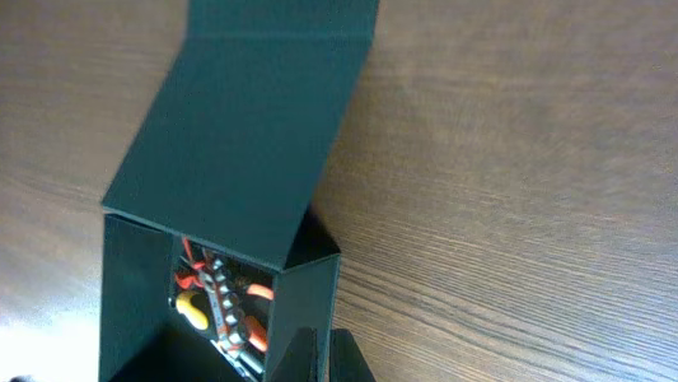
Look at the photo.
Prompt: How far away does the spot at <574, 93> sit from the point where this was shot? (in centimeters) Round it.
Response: 25 centimeters

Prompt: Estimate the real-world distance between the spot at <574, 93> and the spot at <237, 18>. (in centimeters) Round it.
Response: 28 centimeters

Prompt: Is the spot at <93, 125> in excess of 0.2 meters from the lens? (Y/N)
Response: Y

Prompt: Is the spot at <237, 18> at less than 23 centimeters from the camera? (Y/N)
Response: N

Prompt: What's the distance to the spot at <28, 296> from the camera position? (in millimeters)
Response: 589 millimeters

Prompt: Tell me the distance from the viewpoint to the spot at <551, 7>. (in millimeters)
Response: 257 millimeters

